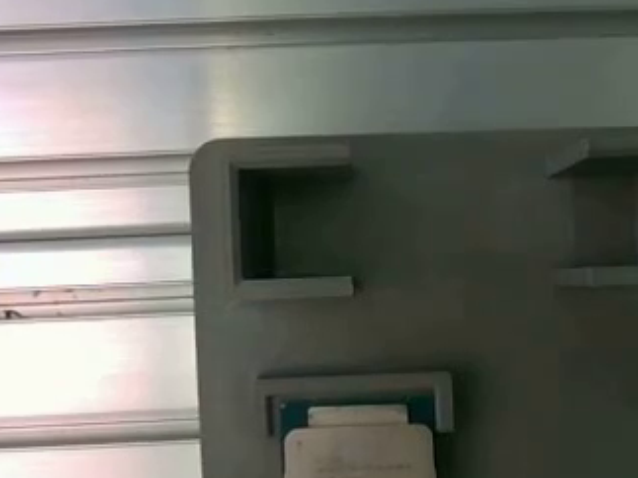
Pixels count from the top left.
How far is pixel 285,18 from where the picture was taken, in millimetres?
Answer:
244 mm.
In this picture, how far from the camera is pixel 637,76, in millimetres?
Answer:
I'd estimate 239 mm.
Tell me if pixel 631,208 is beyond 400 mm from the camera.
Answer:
No
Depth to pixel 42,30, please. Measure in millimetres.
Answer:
Maybe 247 mm.
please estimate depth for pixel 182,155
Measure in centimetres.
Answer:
The camera is 24.5 cm from pixel 182,155.
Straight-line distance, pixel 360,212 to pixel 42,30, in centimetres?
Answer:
Straight line: 11.2 cm.
